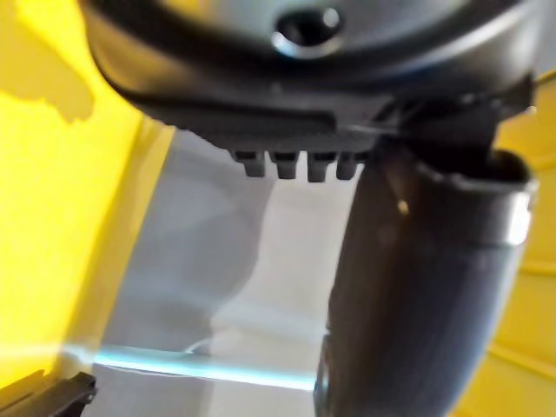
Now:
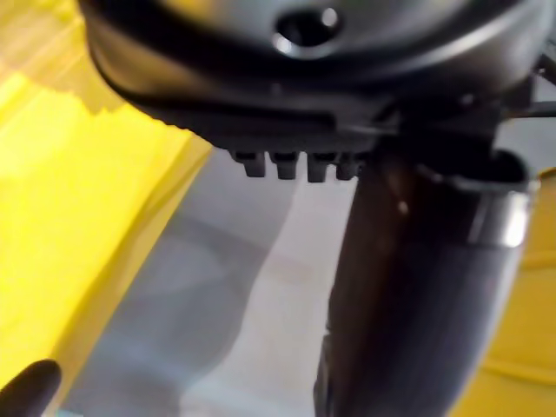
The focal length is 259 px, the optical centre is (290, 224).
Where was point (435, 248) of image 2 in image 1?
on the gripper
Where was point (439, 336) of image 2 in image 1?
on the gripper
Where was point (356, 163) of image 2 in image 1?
on the gripper
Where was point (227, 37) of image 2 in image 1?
on the gripper
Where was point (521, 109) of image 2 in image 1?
on the gripper
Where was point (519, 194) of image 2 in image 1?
on the gripper
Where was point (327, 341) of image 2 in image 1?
on the gripper
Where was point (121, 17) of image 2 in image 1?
on the gripper
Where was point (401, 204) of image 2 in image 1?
on the gripper
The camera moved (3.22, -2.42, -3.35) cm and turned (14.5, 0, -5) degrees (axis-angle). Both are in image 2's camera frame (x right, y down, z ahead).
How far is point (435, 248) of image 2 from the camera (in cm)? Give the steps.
Same point in image 1: it moves with the camera, so can't triangulate
Depth ≈ 4.6 cm
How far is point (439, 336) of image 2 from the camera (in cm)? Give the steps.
Same point in image 1: it moves with the camera, so can't triangulate
Depth ≈ 5.1 cm
